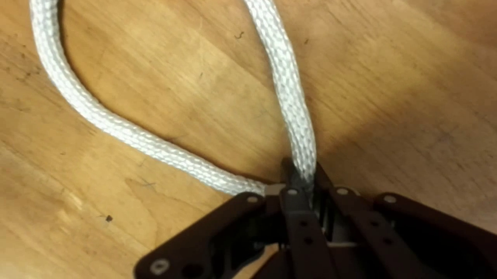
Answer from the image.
The depth at the point at [403, 32] is one hundred forty-four millimetres.
Comparing how far the point at [186, 250] and the point at [15, 114] are from the camera, the farther is the point at [15, 114].
The point at [191, 70] and the point at [403, 32] sit about one hundred fifteen millimetres from each other.
The distance from the camera to the point at [92, 43] is one hundred seventy-four millimetres.
The camera is separated from the point at [453, 84] by one hundred forty-seven millimetres.
The camera sees the point at [191, 70] at a depth of one hundred sixty-nine millimetres.
Along the camera's viewing axis, the point at [46, 108] is one hundred ninety-six millimetres out.
The direct distance between the point at [92, 43] and the point at [186, 250] works out to one hundred forty-eight millimetres.
